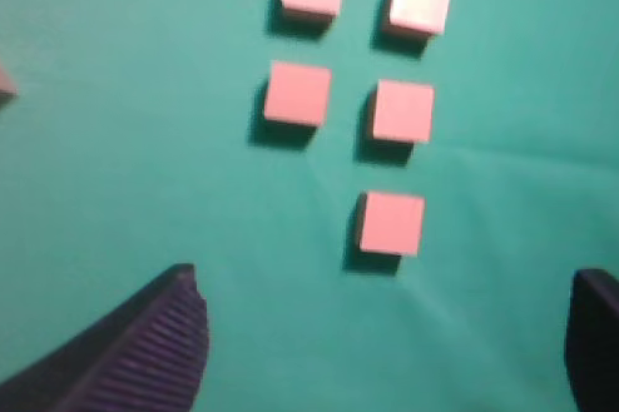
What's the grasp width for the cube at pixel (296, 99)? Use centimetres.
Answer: 2.8
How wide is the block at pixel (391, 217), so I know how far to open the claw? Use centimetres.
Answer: 3.0
